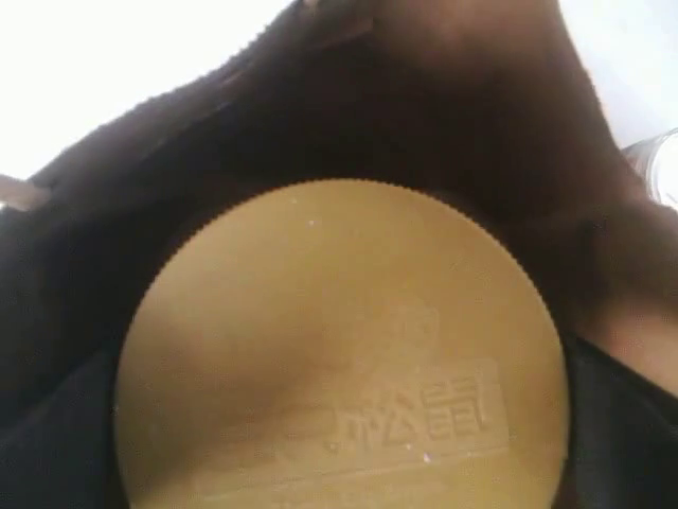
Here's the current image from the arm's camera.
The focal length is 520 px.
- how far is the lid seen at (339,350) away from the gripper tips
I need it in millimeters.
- 20 millimeters
